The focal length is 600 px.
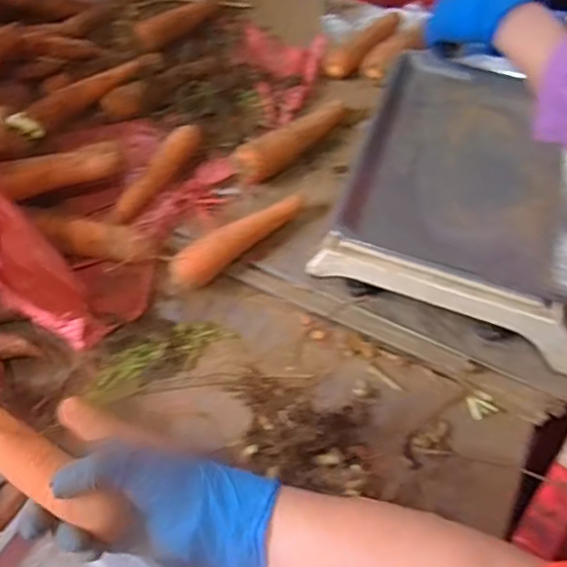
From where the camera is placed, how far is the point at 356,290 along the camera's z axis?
70.2cm

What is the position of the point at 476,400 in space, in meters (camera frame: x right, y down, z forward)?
(0.204, 0.124, 0.660)

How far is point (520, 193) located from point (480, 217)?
6.1 cm

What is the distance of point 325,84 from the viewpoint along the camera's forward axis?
929 millimetres

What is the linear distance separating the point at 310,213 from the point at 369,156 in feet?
0.359

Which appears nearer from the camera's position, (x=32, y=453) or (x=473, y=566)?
(x=473, y=566)

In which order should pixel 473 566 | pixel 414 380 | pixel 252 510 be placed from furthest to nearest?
pixel 414 380
pixel 252 510
pixel 473 566

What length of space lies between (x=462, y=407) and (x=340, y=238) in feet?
0.737

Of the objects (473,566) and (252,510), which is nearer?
(473,566)

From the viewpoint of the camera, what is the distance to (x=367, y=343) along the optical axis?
687mm

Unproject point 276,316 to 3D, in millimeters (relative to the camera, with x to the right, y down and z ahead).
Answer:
(-9, 38, 703)

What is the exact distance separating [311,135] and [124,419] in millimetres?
441

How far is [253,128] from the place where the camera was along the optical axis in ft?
2.821

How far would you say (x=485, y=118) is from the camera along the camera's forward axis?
0.751 meters

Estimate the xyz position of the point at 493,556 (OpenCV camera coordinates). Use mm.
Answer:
(119, 155, 356)

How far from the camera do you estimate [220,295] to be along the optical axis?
71.9cm

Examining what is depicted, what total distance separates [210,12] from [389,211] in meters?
0.555

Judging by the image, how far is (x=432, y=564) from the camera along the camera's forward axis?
1.178ft

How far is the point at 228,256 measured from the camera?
715 millimetres

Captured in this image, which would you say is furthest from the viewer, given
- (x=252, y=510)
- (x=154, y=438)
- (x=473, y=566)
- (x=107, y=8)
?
(x=107, y=8)

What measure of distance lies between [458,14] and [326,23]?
1.352 feet

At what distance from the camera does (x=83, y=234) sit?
0.698 meters

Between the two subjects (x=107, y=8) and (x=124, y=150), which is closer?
(x=124, y=150)
